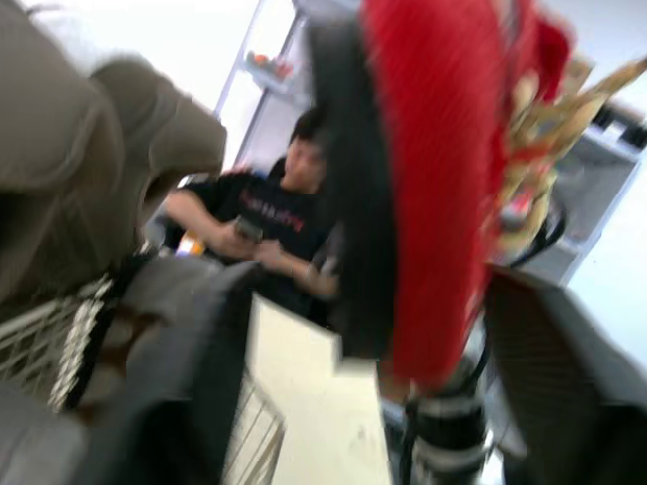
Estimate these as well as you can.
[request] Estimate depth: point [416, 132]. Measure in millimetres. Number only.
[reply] 73
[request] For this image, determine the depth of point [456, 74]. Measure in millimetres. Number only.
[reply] 72
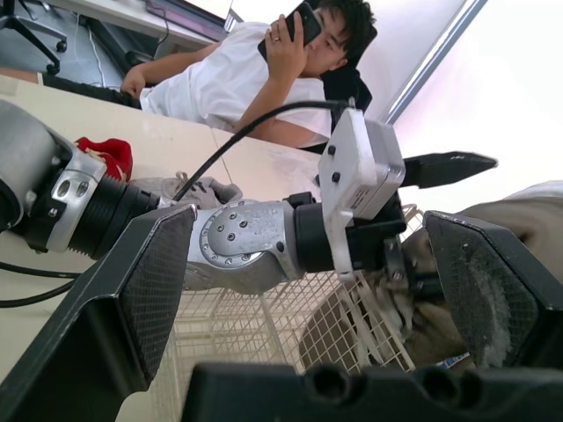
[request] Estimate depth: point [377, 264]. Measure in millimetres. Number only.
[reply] 212
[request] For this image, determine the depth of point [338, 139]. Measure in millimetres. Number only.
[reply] 186
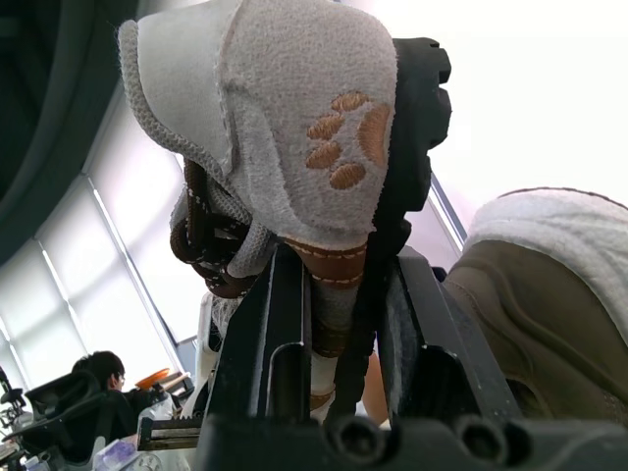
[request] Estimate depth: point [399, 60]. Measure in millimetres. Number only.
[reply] 69
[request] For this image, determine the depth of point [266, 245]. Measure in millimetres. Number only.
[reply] 92
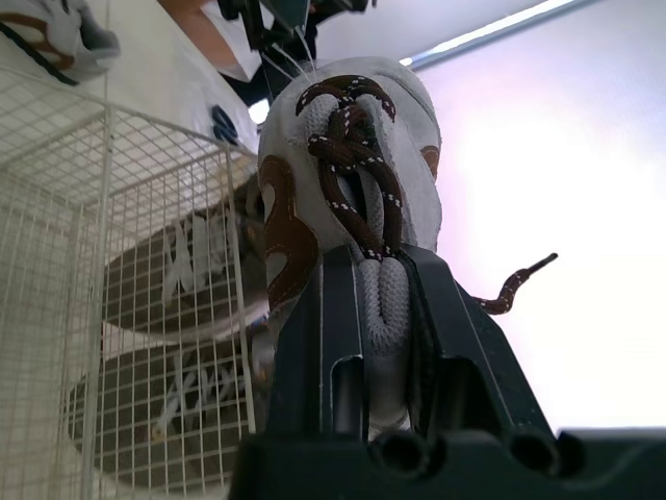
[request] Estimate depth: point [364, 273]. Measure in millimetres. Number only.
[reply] 79
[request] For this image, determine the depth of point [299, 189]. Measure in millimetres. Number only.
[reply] 101
